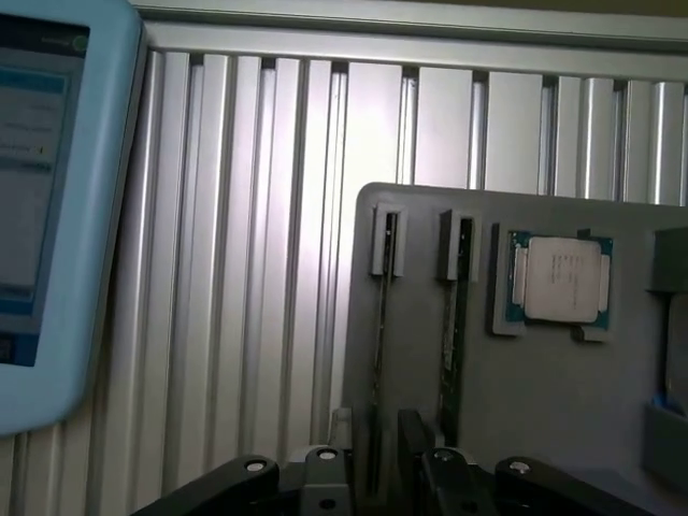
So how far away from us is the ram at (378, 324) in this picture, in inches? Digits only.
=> 8.8
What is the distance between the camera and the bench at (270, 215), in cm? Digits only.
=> 23.5
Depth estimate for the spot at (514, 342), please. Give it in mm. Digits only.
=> 225
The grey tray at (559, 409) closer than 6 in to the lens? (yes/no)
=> No
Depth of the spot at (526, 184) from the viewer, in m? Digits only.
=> 0.235
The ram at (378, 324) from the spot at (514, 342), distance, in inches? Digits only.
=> 2.9
